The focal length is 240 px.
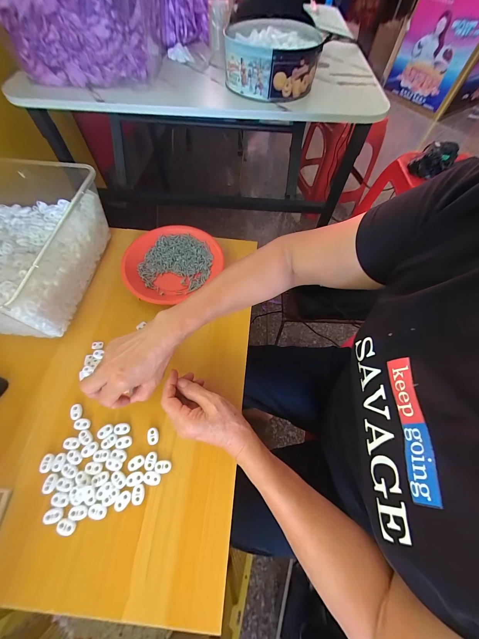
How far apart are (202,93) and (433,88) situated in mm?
2027

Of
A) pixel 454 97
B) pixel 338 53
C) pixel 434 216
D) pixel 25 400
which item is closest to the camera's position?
pixel 434 216

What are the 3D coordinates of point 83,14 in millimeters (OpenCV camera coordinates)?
(-263, -516, 413)

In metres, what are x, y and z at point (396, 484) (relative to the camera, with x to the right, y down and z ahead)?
(0.126, 0.132, 0.195)

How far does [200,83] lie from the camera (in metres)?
0.578

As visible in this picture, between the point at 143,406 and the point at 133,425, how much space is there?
2.9 centimetres

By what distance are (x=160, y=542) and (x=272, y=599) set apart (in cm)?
61.4

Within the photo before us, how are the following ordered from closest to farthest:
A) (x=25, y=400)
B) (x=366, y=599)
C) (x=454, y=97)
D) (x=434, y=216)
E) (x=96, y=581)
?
(x=434, y=216)
(x=366, y=599)
(x=96, y=581)
(x=25, y=400)
(x=454, y=97)

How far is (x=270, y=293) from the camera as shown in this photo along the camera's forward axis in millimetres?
380

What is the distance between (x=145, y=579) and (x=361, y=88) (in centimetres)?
91.9

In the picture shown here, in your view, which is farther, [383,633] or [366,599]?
[366,599]

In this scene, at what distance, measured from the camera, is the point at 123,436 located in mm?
353

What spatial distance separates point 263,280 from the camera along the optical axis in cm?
36.2

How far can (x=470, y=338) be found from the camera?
17.2cm

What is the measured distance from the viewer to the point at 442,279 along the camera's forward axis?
195 millimetres

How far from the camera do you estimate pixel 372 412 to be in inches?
9.24

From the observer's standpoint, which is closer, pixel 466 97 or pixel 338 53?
pixel 338 53

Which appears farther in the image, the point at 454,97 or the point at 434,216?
the point at 454,97

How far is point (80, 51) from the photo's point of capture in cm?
46.2

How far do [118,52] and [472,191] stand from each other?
2.119 feet

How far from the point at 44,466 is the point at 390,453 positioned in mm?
420

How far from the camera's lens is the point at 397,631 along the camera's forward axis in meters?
0.197

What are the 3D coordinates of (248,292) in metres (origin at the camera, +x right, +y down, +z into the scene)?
(0.013, -0.040, 0.363)
